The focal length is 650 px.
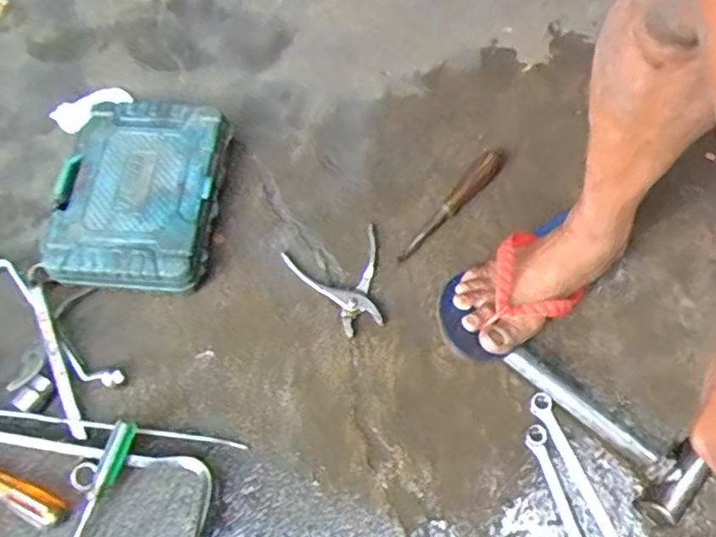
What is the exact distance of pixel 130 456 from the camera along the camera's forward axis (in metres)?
0.659

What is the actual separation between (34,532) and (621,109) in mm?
674

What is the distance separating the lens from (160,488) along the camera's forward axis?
0.668m

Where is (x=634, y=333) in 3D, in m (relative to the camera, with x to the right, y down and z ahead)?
(0.314, 0.074, 0.733)

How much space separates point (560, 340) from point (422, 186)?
0.813 ft

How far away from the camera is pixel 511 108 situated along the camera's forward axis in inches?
34.08

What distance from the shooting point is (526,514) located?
65.4 cm

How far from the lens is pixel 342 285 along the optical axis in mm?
762

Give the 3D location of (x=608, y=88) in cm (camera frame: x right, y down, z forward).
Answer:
(18.8, -13.5, 48.4)

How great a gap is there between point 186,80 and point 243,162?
0.168 metres

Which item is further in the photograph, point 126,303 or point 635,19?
point 126,303

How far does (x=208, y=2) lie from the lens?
3.067 feet

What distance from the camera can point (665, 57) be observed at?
1.376 feet

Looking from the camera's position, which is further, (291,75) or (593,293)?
(291,75)

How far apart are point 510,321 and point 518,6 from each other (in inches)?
20.46

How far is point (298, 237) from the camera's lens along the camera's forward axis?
30.73 inches

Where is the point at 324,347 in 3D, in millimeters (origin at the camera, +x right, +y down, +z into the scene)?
(-38, 89, 728)

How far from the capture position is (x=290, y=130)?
2.774 ft

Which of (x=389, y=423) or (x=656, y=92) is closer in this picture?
(x=656, y=92)

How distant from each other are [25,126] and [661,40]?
760 mm

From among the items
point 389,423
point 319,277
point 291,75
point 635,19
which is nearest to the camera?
point 635,19

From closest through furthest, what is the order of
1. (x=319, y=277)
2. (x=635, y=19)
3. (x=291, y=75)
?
(x=635, y=19) → (x=319, y=277) → (x=291, y=75)

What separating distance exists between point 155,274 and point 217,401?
156 millimetres
